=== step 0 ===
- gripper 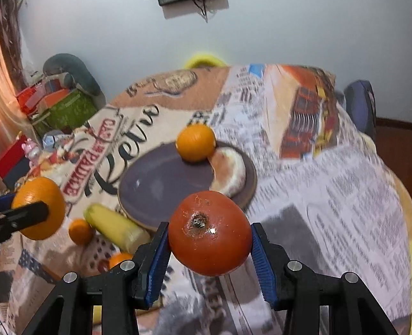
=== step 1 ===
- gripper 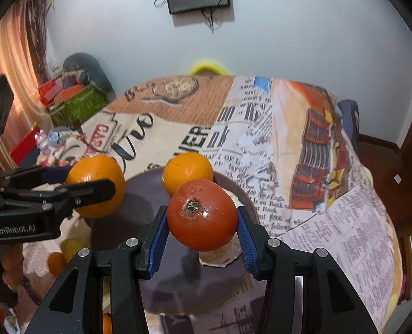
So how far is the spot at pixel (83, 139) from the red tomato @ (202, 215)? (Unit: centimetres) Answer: 38.5 cm
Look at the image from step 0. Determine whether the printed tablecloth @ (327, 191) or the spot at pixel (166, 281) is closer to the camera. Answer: the spot at pixel (166, 281)
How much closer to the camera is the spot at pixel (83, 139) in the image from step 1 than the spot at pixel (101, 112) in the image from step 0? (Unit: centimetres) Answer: 16.3 cm
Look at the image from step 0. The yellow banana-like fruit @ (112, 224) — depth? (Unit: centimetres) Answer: 21.5 cm
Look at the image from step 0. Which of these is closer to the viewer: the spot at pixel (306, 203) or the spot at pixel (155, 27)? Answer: the spot at pixel (306, 203)
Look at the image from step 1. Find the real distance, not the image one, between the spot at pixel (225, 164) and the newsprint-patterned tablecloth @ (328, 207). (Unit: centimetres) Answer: 16.5 cm
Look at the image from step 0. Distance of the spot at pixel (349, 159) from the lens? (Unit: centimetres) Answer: 25.2 cm
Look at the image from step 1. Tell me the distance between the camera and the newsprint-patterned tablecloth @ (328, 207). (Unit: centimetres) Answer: 17.1 cm
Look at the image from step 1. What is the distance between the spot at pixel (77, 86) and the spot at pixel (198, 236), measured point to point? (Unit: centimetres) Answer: 159.9 cm
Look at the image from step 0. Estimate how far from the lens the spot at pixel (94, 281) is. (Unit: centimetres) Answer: 6.5 cm
